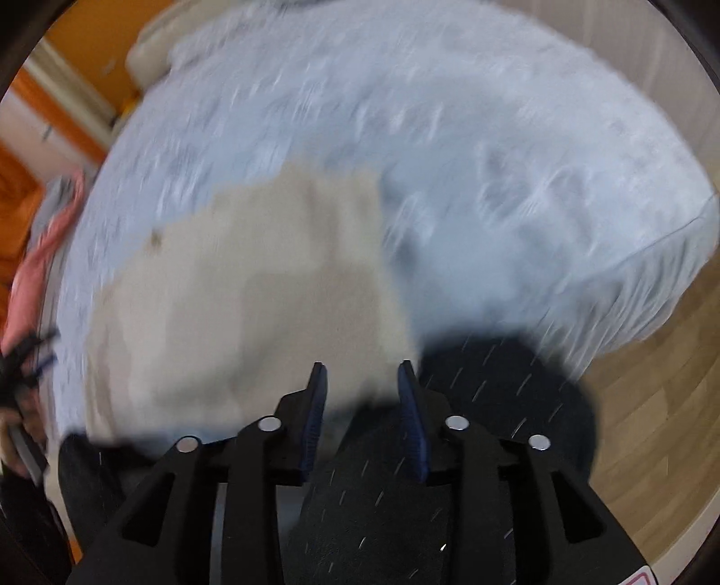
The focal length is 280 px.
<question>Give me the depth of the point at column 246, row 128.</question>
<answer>38.7 cm.</answer>
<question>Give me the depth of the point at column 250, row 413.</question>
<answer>24.5 cm.</answer>
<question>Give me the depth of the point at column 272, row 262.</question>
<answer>27.9 cm.</answer>
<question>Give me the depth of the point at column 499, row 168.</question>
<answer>25.2 cm.</answer>
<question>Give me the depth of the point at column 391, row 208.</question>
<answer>26.4 cm.</answer>
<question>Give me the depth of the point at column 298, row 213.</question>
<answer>29.0 cm.</answer>
